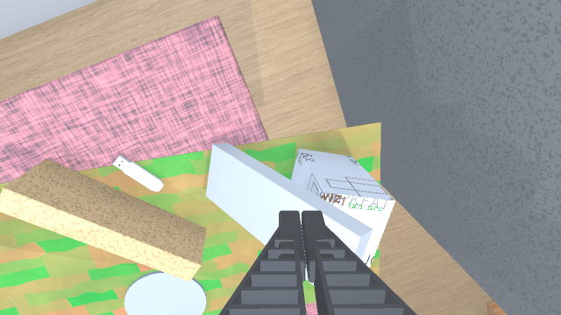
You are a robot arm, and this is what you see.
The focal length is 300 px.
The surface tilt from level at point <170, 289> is 0°.
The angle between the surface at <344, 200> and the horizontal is 0°.
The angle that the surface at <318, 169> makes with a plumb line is 0°.
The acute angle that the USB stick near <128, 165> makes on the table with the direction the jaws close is 43°.
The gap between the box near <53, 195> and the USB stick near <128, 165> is 0.02 m.
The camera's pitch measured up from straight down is 24°.
